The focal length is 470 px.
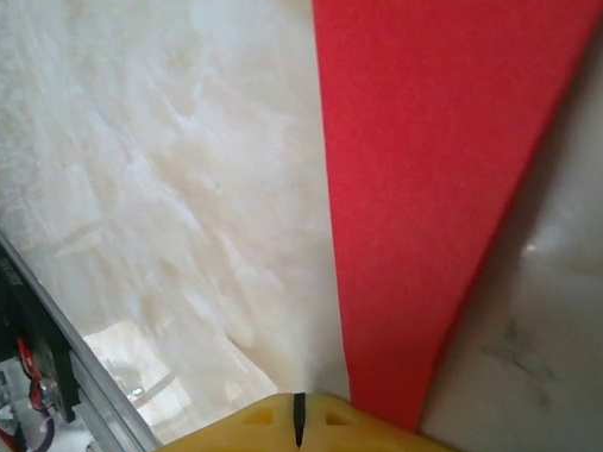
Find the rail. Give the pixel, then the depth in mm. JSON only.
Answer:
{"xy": [58, 333], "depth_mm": 281}

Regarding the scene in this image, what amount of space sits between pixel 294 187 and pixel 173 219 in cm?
5.0

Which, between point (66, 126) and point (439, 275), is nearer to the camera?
point (439, 275)

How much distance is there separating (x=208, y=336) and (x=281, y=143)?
64 mm

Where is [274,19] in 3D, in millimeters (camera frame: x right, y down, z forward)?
(-4, -32, 74)

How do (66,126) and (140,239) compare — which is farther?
(66,126)

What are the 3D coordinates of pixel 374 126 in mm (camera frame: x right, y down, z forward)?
(10, -13, 64)

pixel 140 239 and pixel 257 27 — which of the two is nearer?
pixel 257 27

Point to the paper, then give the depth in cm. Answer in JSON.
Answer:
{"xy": [441, 131], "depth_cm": 5.7}

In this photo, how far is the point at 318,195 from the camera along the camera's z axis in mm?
77

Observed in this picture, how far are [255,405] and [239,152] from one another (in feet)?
0.154

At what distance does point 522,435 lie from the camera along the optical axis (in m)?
0.060

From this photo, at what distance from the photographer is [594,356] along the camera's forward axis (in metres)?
0.051

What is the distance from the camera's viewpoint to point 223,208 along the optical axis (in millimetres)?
100

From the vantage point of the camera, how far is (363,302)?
0.244 feet

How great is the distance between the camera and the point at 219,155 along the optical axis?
9.6 centimetres

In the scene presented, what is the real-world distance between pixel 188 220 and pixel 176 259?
1.6 centimetres

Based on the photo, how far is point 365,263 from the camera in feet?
0.235

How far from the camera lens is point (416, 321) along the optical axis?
0.067 metres
